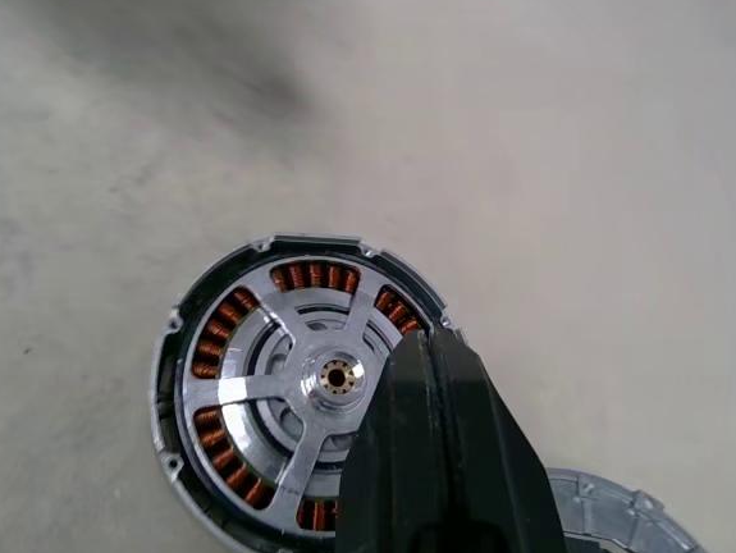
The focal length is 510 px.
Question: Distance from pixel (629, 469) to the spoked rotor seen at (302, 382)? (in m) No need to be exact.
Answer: Roughly 0.13 m in a straight line.

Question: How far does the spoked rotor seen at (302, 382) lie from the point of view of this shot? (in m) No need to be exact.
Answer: Maybe 0.13 m.

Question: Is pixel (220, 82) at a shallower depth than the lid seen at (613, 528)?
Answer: No

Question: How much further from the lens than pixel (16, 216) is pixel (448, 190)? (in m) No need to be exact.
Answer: Pixel (448, 190) sits 0.06 m further back.

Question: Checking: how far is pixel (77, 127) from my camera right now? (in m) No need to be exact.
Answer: I'd estimate 0.16 m.

